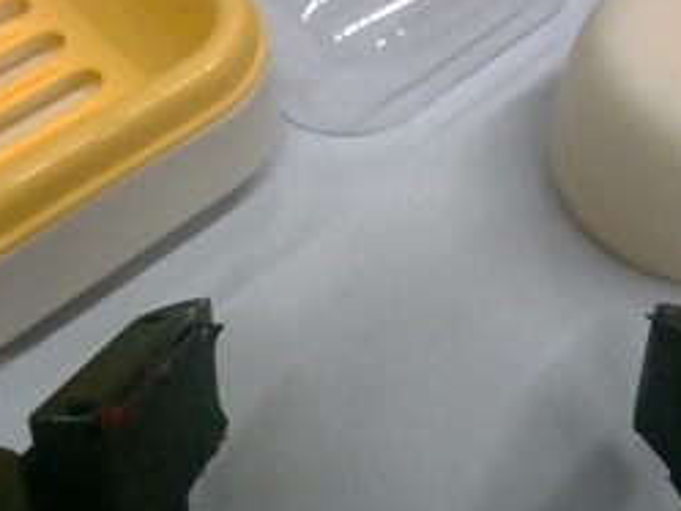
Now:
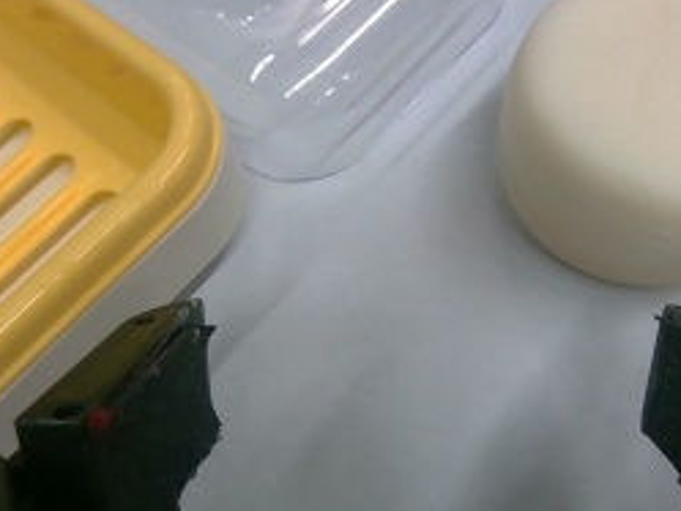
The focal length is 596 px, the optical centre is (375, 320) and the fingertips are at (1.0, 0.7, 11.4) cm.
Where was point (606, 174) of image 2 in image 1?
[677, 132]
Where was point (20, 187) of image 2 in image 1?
[41, 98]
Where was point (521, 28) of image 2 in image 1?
[579, 22]
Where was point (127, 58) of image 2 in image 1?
out of view
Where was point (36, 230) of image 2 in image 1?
[48, 139]
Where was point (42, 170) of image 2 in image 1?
[68, 86]
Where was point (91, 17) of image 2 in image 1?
out of view
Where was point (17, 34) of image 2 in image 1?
out of view
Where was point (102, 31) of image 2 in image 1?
out of view
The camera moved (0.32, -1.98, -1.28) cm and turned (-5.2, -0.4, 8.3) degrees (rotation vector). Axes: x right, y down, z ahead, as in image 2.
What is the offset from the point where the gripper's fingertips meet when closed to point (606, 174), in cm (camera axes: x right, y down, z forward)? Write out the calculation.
Same point in image 1: (677, 132)
Lens distortion: small
Without the rotation = (677, 132) rotated by (5.2, 0.4, -8.3) degrees = (658, 26)
Disparity in y = 26 - 174 = -148 px
Pixels from centre = 26 - 320 = -294 px
Depth = (focal length * move down - pixels from centre * move ahead) / disparity = (596 * (-1.98) - (-294) * (-1.28)) / (-148) = (-1180.08 - 376.32) / (-148) = -1556.4 / (-148) = 10.5 cm
Right of the camera = (x - centre x) * depth / focal length = (606 - 375) * 10.5 / 596 = 4.1 cm
Down from the camera = (y - centre y) * depth / focal length = (174 - 320) * 10.5 / 596 = -2.6 cm
From the fingertips = (right, down, depth) - fingertips = (4.1, -2.6, 10.5) - (1.0, 0.7, 11.4) = (3.1, -3.3, -0.9) cm
Would the fingertips close on that exact spot? no
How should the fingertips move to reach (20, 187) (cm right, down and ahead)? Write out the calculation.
Same point in image 1: (41, 98)
Lens distortion: small
Without the rotation = (41, 98) rotated by (5.2, 0.4, -8.3) degrees = (1, 88)
Disparity in y = 88 - 187 = -99 px
Pixels from centre = 88 - 320 = -232 px
Depth = (focal length * move down - pixels from centre * move ahead) / disparity = (596 * (-1.98) - (-232) * (-1.28)) / (-99) = (-1180.08 - 296.96) / (-99) = -1477.04 / (-99) = 14.9 cm
Right of the camera = (x - centre x) * depth / focal length = (20 - 375) * 14.9 / 596 = -8.9 cm
Down from the camera = (y - centre y) * depth / focal length = (187 - 320) * 14.9 / 596 = -3.3 cm
From the fingertips = (right, down, depth) - fingertips = (-8.9, -3.3, 14.9) - (1.0, 0.7, 11.4) = (-9.9, -4.0, 3.5) cm
Would the fingertips close on that exact spot? no
